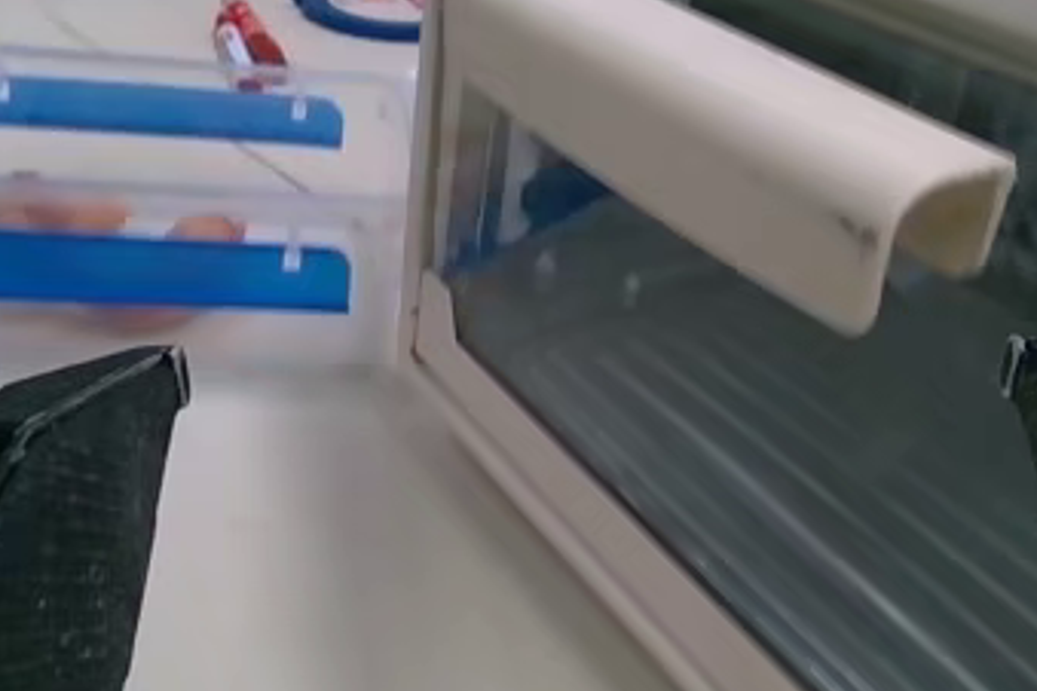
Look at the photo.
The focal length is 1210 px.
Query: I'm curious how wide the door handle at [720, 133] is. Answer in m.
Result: 0.034
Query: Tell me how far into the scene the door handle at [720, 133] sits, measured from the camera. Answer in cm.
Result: 18.5
